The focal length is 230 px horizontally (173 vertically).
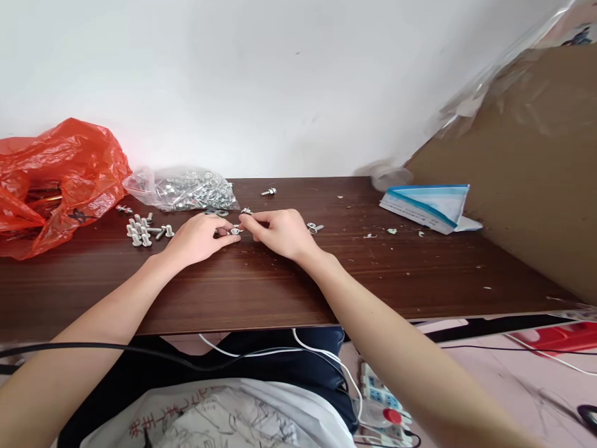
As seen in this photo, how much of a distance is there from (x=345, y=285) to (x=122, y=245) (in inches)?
11.72

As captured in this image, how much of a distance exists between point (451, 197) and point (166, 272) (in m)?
0.47

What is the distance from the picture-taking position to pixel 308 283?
0.32m

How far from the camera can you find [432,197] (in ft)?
1.63

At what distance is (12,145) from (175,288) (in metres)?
0.36

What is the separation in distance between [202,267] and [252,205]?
198 millimetres

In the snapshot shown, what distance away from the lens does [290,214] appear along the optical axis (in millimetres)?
306

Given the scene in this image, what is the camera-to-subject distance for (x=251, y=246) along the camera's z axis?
1.130 feet

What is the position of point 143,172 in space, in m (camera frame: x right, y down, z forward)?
(-0.234, -0.112, 0.304)

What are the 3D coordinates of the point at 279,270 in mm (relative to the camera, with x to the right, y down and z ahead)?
(-25, 83, 322)

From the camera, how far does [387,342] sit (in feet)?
0.82

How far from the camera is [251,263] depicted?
31.7 centimetres

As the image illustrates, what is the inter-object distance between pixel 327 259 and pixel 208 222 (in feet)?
0.50

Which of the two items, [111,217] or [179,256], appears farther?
[111,217]

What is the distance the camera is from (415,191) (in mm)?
497

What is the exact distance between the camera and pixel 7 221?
0.612ft

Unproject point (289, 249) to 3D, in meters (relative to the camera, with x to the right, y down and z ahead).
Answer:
(-0.010, 0.042, 0.296)

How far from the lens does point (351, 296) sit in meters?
0.28

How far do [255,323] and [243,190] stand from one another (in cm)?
33.0
